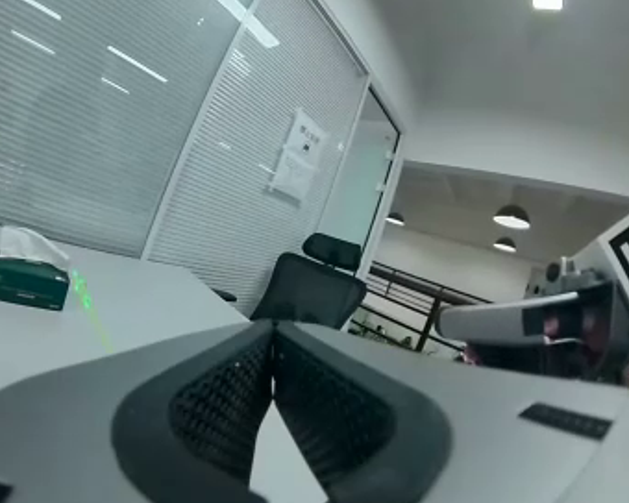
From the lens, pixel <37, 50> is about 445 mm away.
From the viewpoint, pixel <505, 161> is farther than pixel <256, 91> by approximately 1159 mm.
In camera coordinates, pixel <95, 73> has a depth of 613 mm.
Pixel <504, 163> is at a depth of 2311 mm.
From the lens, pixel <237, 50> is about 989 mm away.
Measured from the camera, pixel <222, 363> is 92 mm away.
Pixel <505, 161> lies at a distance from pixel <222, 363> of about 2967 mm.
